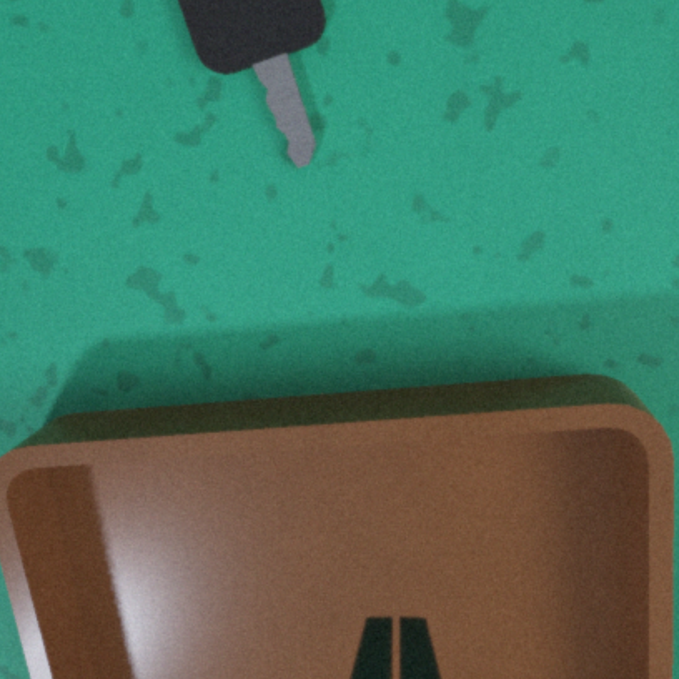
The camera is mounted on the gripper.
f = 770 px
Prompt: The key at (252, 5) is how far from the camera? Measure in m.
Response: Around 0.134 meters.

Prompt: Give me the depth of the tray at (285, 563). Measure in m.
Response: Looks like 0.159 meters.

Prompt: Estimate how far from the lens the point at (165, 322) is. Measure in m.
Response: Estimated at 0.153 meters.

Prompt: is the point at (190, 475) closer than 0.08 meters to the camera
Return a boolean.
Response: False

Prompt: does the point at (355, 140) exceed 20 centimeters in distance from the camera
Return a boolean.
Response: False

